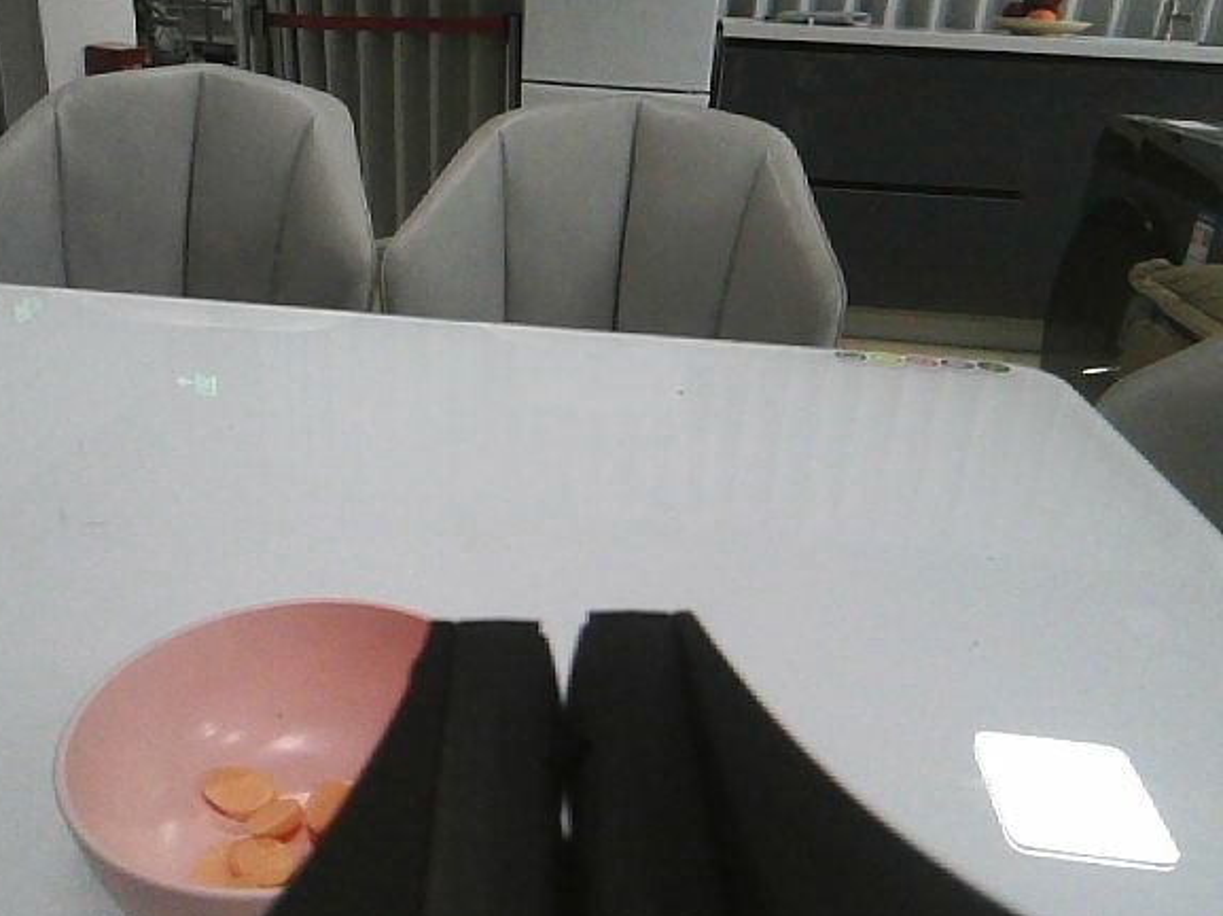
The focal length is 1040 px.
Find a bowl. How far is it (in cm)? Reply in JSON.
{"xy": [287, 690], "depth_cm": 37.8}
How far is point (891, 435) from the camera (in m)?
0.70
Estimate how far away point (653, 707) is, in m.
0.10
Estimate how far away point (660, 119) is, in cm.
115.1
